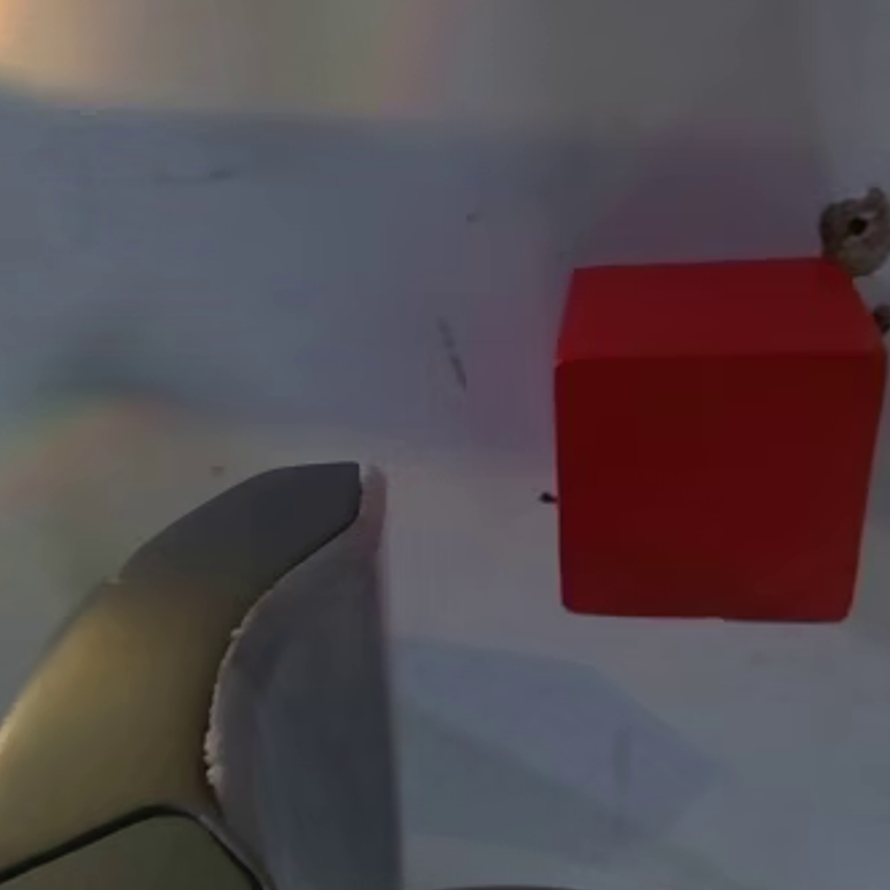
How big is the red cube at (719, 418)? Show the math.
Physical size ~ 5.2 cm
Edges: (719, 264), (719, 615)
Apparent size = 615 - 264 = 351 px
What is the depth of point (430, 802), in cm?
23.3
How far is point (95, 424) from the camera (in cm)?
20.0
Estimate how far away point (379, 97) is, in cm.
15.8
